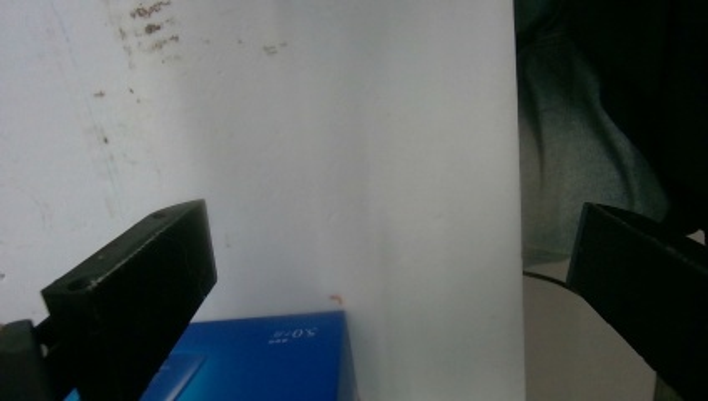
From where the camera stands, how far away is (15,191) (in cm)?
27.2

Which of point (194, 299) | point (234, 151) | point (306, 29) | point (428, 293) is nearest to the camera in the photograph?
point (194, 299)

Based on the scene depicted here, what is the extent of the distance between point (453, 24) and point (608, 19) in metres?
0.166

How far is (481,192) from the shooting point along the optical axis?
26.4 centimetres

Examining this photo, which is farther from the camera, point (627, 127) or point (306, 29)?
point (627, 127)

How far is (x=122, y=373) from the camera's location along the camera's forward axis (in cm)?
6.2

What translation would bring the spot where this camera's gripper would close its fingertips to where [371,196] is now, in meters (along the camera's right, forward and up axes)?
(0.003, 0.153, 0.011)

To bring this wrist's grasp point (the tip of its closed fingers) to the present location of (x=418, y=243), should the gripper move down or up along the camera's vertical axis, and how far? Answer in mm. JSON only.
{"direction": "down", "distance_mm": 24}

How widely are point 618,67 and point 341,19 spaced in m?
0.244

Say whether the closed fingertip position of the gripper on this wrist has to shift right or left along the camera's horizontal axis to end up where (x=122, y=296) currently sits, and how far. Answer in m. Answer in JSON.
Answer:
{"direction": "left", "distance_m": 0.050}

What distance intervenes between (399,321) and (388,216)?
0.089 m

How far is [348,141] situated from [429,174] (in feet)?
0.209

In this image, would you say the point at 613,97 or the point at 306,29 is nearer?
the point at 306,29

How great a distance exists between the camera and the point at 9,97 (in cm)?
25.6

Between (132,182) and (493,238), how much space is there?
0.273 m

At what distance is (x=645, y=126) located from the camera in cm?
31.7

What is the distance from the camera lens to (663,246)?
0.224ft

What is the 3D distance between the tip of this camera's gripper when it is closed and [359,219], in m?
0.158

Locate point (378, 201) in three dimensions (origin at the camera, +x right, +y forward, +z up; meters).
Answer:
(0.017, 0.268, 0.000)

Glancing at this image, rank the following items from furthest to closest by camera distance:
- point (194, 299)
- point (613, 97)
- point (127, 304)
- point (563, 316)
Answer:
1. point (563, 316)
2. point (613, 97)
3. point (194, 299)
4. point (127, 304)

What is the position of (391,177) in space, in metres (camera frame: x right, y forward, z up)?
(0.027, 0.263, 0.017)

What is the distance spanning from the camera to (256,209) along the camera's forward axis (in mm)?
272

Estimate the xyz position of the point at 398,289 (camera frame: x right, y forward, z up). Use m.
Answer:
(0.034, 0.284, -0.070)

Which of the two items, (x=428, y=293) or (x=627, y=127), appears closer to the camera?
(x=428, y=293)

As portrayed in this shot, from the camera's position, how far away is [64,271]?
28.8 cm

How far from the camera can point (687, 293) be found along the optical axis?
6.4cm

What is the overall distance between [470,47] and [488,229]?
5.09 inches
